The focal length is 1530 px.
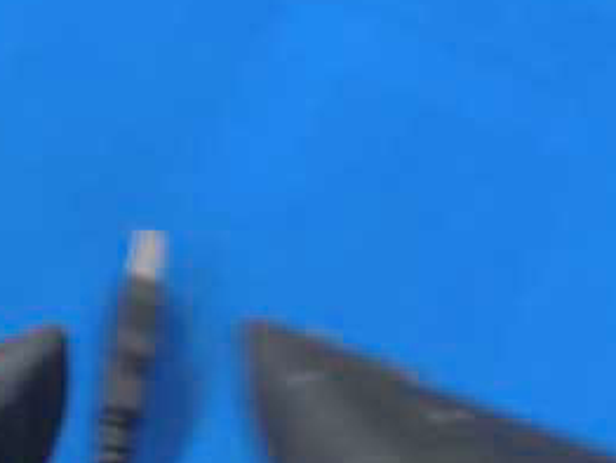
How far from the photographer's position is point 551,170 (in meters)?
0.327

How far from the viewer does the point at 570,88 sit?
346mm

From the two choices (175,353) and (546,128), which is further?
(546,128)

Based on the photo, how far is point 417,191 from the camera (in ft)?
1.042

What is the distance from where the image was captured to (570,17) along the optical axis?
36.2cm

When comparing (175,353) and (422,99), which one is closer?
(175,353)

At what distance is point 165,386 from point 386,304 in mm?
48

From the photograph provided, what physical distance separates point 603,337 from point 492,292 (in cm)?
2.3

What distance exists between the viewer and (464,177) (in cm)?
32.2

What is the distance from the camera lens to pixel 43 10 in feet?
1.102

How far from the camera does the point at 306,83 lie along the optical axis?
0.333 meters

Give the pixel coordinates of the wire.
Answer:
[118, 410]

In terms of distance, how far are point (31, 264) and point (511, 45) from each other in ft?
0.414

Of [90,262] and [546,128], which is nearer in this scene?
[90,262]

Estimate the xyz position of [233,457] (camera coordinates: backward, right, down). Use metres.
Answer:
(-0.268, -0.013, 0.040)

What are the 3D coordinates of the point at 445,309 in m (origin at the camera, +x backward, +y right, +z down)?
(-0.298, 0.026, 0.015)

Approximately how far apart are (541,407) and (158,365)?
2.80 inches

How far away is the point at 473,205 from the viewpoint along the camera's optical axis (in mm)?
317
